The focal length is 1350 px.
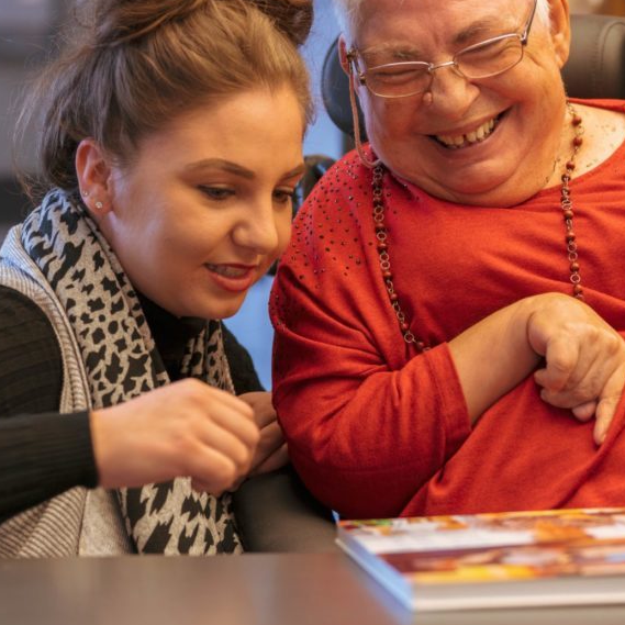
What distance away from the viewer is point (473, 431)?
1.32 meters

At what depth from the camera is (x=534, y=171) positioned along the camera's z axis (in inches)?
57.3

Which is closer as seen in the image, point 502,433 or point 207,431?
point 207,431

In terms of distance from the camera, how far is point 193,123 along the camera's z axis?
1.26 metres

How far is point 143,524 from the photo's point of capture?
125 centimetres

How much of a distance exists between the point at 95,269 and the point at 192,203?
13 centimetres

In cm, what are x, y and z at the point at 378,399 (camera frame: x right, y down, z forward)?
(6, 8, 131)

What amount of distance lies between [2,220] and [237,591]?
3.91m

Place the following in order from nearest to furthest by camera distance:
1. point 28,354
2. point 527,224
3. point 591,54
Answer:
point 28,354, point 527,224, point 591,54

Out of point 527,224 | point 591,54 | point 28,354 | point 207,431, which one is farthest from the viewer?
point 591,54

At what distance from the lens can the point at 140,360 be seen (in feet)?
4.27

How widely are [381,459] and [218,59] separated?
0.41 m

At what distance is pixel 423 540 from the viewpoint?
0.89 m

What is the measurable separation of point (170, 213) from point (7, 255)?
21 centimetres

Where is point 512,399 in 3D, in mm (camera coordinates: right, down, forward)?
(196, 85, 1323)

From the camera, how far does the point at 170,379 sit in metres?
1.45

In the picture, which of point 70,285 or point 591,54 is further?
point 591,54

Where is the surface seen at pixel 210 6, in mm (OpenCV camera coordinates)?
(-100, -300, 1320)

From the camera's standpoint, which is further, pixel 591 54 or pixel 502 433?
pixel 591 54

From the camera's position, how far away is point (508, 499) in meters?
1.31

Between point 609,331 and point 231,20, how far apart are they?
476 millimetres

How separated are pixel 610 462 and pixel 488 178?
1.08ft

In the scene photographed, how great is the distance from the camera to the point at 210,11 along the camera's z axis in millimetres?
1316
